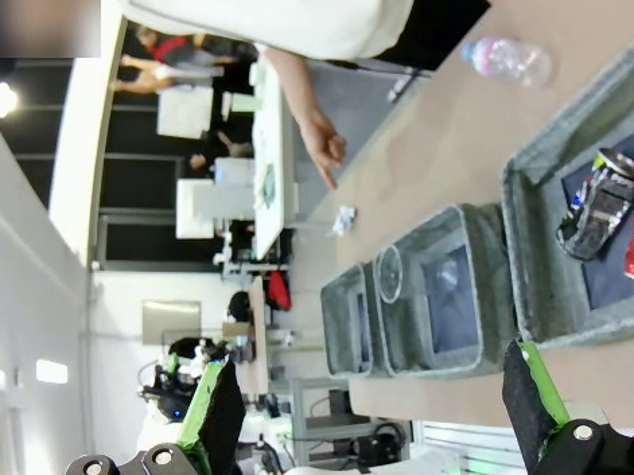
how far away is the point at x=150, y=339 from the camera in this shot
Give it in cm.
around 611.4 cm
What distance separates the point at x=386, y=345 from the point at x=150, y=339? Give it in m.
around 5.878 m
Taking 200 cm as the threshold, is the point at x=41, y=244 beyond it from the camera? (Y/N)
Y
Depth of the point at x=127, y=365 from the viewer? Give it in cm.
around 589.3 cm
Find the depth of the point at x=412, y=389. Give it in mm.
around 895 mm
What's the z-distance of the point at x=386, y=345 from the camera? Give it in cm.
around 82.4 cm
